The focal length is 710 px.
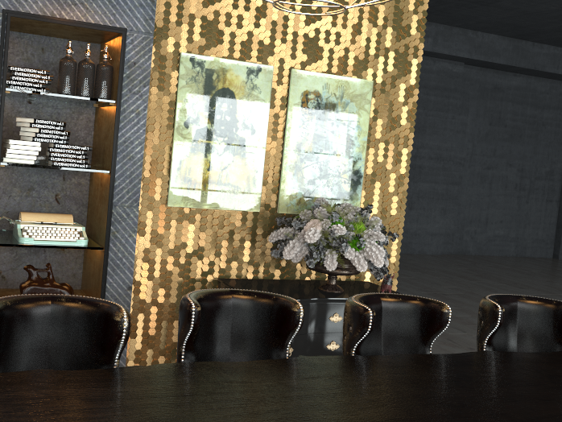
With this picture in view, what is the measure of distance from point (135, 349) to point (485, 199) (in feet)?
37.4

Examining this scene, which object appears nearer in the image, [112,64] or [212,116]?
[112,64]

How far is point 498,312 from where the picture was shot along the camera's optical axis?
324cm

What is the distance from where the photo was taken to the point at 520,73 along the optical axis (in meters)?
15.0

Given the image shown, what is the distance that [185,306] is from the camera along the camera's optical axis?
2623mm

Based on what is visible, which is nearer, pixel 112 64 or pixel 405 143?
pixel 112 64

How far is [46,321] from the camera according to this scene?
241 centimetres

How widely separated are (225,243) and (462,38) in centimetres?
970

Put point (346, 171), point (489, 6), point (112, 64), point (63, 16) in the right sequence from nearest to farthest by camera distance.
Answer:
point (63, 16)
point (112, 64)
point (346, 171)
point (489, 6)

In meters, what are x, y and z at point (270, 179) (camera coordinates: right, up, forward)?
(-0.08, 0.24, 5.33)

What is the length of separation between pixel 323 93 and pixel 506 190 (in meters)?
10.8

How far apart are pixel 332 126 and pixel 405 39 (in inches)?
37.6

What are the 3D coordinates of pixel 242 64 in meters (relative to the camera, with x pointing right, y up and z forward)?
(-0.27, 1.05, 5.09)

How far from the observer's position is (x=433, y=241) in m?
14.4

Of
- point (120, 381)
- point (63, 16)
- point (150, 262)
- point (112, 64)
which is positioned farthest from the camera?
point (150, 262)

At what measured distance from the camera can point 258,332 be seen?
2.88 m

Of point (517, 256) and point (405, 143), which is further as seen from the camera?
point (517, 256)

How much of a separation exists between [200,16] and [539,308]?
2943mm

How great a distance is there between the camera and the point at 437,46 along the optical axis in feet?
43.5

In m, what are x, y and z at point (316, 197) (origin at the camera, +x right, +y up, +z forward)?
(0.27, 0.10, 5.48)

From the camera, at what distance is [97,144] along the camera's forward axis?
4872 millimetres

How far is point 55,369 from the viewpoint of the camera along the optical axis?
242 centimetres

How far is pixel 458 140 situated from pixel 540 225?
2939mm
